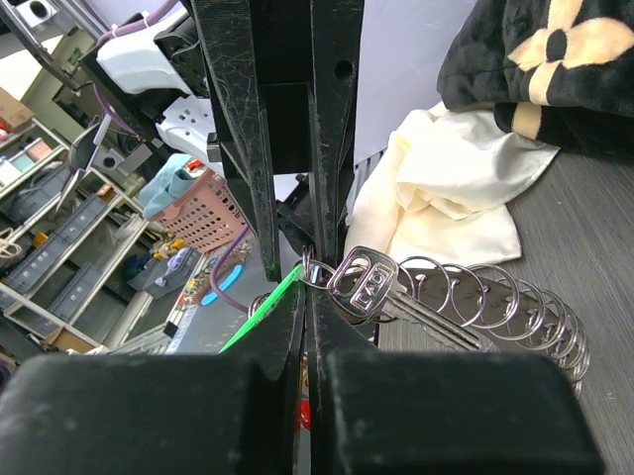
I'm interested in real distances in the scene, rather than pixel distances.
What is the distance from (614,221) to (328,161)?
33.7cm

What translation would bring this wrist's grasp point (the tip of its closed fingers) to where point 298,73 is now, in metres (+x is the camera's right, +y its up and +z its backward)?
(-0.004, 0.094, -0.027)

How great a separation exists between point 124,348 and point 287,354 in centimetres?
98.0

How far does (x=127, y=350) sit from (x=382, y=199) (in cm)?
70.1

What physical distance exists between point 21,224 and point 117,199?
91.0 cm

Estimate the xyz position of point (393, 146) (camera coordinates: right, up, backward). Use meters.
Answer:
(0.126, 0.146, -0.598)

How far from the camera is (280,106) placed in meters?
0.187

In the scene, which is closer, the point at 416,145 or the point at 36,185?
the point at 416,145

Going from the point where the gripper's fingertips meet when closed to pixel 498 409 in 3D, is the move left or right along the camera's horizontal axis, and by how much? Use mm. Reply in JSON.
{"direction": "right", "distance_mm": 17}

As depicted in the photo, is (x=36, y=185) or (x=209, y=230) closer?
(x=209, y=230)

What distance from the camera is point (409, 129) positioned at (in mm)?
597

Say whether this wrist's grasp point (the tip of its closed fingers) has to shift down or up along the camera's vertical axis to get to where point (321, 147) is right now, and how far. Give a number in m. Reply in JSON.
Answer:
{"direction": "up", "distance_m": 0.055}

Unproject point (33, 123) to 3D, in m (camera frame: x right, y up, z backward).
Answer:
(-2.659, 1.135, -3.673)

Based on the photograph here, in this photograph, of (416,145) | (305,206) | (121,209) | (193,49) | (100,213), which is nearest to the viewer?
(193,49)

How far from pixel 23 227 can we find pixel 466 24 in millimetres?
3877

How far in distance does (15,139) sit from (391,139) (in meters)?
4.192

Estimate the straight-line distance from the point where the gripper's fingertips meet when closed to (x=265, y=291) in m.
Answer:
0.555

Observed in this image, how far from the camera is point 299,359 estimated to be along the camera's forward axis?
80 millimetres

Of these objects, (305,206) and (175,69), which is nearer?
(175,69)

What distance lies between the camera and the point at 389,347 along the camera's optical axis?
0.424m

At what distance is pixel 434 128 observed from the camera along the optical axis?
1.774 ft

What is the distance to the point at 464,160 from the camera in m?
0.473

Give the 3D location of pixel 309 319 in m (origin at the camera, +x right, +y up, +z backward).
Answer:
(-0.001, -0.021, -0.104)

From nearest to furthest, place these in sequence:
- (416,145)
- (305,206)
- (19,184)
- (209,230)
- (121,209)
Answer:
(305,206)
(416,145)
(209,230)
(19,184)
(121,209)

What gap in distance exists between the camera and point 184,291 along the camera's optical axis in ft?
3.085

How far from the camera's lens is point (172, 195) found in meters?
0.905

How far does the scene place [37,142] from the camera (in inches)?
143.39
